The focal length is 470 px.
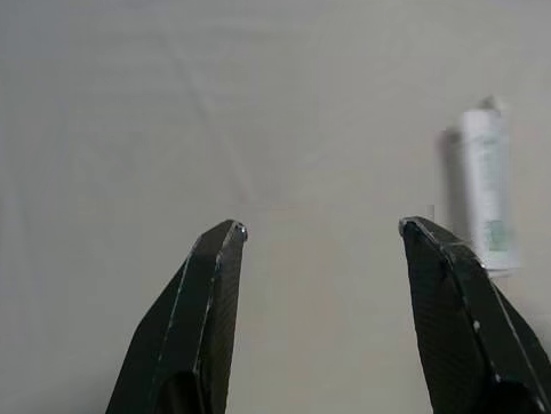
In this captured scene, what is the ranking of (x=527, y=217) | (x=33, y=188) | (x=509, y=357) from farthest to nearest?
(x=33, y=188) > (x=527, y=217) > (x=509, y=357)

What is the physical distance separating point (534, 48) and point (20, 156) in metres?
0.575

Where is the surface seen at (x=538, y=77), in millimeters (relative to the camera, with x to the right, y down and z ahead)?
(249, -122, 427)

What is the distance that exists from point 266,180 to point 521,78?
0.262 meters

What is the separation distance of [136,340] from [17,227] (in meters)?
0.509

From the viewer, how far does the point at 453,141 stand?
1.384 ft

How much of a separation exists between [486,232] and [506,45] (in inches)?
8.46

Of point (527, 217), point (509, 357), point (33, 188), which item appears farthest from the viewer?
point (33, 188)

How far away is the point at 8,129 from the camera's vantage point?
0.585 meters

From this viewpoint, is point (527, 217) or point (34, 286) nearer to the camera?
point (527, 217)

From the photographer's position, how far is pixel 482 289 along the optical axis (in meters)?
0.078

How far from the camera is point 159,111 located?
1.756 ft

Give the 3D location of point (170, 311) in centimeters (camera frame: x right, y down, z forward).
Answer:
(-1.7, 1.7, 7.7)

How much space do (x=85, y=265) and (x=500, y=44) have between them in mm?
468

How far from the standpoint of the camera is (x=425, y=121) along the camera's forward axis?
17.22 inches

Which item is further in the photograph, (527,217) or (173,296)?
(527,217)

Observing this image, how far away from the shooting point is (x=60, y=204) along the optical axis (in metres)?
0.513

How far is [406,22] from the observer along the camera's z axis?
497 mm

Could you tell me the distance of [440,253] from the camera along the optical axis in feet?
0.289

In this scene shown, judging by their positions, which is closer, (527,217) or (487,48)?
(527,217)

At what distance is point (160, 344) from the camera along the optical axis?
72 millimetres

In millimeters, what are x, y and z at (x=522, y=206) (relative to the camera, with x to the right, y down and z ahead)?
(206, 0, 383)

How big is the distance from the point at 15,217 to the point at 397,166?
0.409m
